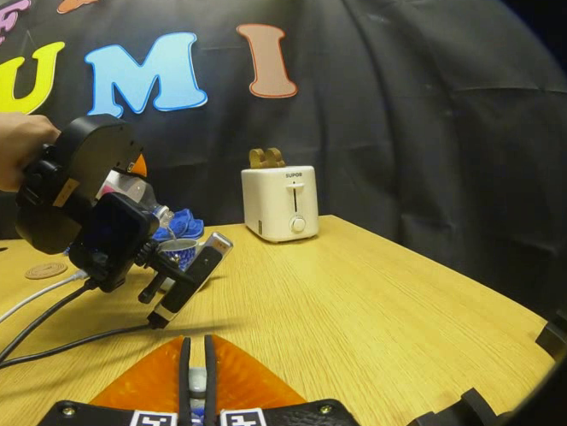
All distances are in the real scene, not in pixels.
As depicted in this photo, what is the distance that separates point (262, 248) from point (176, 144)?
0.40 metres

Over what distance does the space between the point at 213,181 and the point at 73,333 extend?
1.886 feet

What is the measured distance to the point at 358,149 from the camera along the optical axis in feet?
2.53

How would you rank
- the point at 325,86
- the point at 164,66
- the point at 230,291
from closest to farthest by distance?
the point at 230,291, the point at 164,66, the point at 325,86

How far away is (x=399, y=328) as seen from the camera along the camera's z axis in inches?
9.39

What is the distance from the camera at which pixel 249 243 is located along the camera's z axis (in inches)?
22.18

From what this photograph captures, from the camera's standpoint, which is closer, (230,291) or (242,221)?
(230,291)

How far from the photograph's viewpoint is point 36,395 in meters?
0.10

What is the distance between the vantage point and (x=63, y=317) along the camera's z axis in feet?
0.74

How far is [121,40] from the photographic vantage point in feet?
1.84

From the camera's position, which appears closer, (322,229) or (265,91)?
(322,229)

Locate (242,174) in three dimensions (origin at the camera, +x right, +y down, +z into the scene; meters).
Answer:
(-0.099, -0.111, 0.673)

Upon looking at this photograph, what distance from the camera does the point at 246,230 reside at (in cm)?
67.6

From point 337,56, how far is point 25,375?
105.8 cm

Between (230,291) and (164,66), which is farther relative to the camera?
(164,66)

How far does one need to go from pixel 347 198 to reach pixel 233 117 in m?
0.42

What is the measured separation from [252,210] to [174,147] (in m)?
0.29

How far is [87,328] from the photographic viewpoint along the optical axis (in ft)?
0.72

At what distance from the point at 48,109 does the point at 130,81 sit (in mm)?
274

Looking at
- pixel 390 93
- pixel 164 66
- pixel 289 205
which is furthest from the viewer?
pixel 390 93

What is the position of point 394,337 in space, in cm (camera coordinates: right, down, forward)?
(11.8, 12.9, 22.4)

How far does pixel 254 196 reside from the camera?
59.6cm

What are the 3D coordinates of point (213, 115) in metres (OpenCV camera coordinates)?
(-0.175, -0.304, 0.688)
